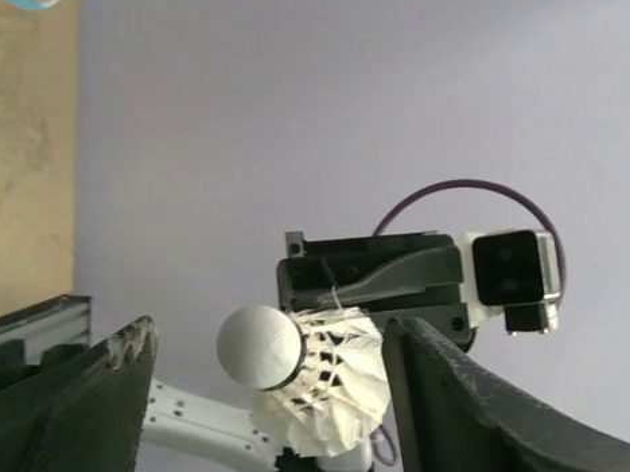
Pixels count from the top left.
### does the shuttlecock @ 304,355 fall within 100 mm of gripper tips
yes

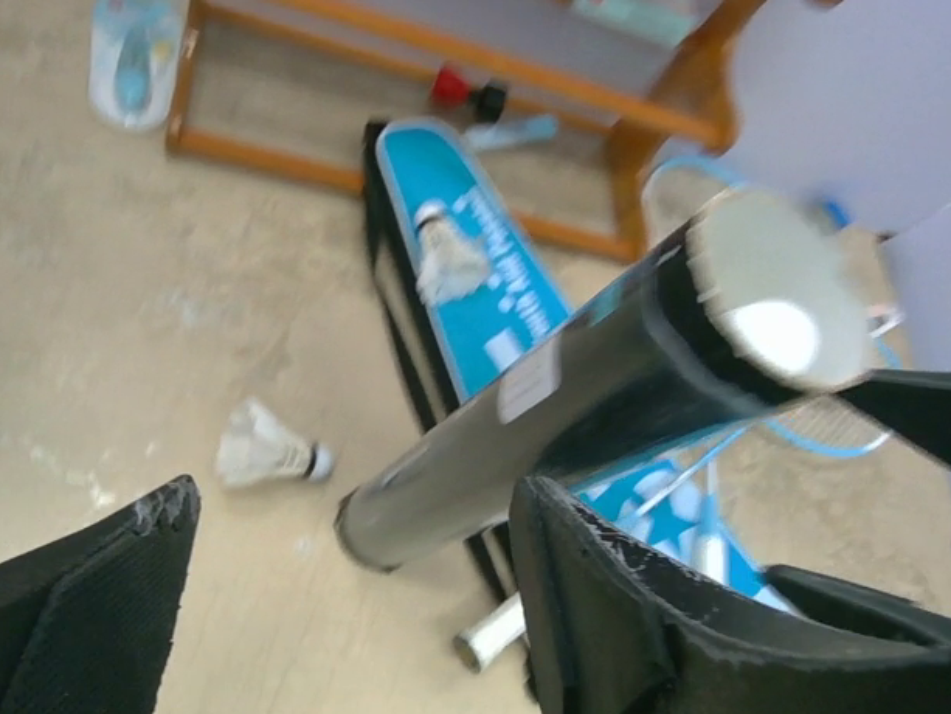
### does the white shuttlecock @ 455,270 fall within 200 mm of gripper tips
no

